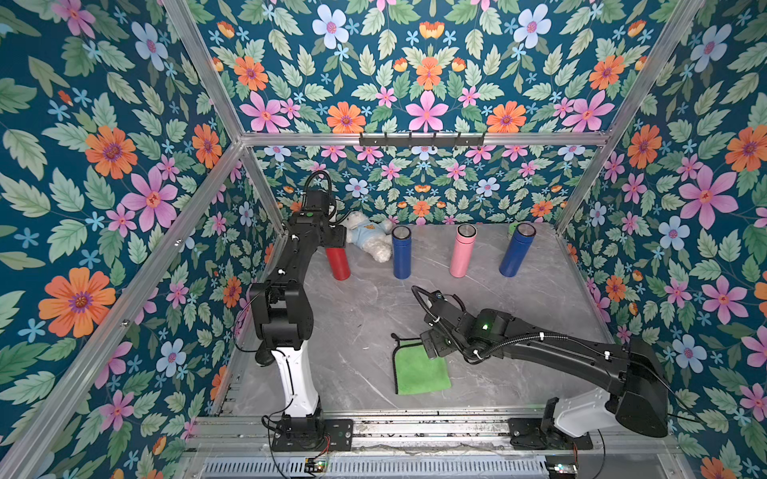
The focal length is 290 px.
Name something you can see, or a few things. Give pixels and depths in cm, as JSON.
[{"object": "dark blue thermos", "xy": [402, 242], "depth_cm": 91.8}, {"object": "blue thermos", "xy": [517, 249], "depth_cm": 96.7}, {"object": "pink thermos", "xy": [462, 250], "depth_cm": 96.5}]
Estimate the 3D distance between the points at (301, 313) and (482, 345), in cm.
33.6
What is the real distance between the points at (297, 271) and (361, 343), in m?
0.430
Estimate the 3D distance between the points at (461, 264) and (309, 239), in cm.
56.2
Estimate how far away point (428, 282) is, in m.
1.057
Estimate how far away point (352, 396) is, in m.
0.819
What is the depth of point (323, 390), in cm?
82.9
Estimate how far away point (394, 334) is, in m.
0.928
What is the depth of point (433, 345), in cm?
68.4
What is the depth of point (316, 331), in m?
0.945
